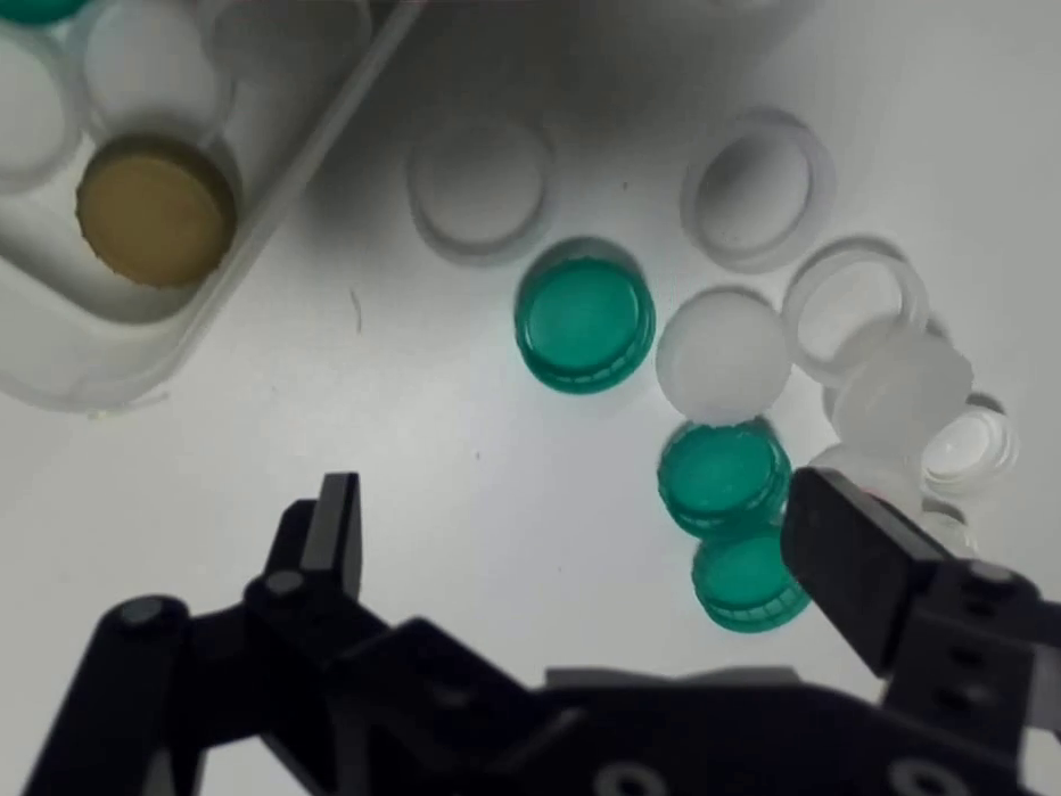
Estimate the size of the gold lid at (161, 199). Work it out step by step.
Real span ≈ 3.8 cm
Endpoints: (128, 278), (185, 145)
Span in pixels = √((185 - 128)² + (278 - 145)²) = 145 px
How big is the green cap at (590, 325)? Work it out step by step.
Real span ≈ 4.1 cm
Endpoints: (516, 325), (654, 325)
Span in pixels = 654 - 516 = 138 px
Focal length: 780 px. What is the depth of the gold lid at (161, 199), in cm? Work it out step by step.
Depth = focal length · real span / span in pixels = 780 · 3.8 / 145 = 20.4 cm
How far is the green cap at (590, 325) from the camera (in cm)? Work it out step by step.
Depth = focal length · real span / span in pixels = 780 · 4.1 / 138 = 23.2 cm
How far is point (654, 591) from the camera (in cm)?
27.4
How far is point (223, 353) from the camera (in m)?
0.232
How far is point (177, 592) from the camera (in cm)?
26.3
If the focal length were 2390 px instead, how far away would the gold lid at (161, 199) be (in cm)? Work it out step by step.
Depth = focal length · real span / span in pixels = 2390 · 3.8 / 145 = 62.6 cm
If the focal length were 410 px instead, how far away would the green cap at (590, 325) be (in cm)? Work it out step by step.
Depth = focal length · real span / span in pixels = 410 · 4.1 / 138 = 12.2 cm
